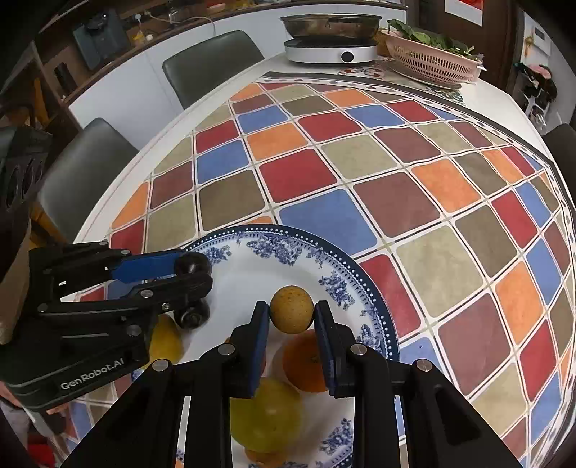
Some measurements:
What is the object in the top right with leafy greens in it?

A woven basket

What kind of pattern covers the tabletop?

Multicoloured checkered tiles

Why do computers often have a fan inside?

The fan moves air to keep the parts from overheating.

At what distance from the camera does the orange at pixel (x=304, y=364) appear (centimeters)?

11.2 cm.

I want the depth gap: how far behind the small tan fruit at pixel (x=292, y=313) is point (x=282, y=152) (centimeters)?

13.6 cm.

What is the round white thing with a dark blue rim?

A plate

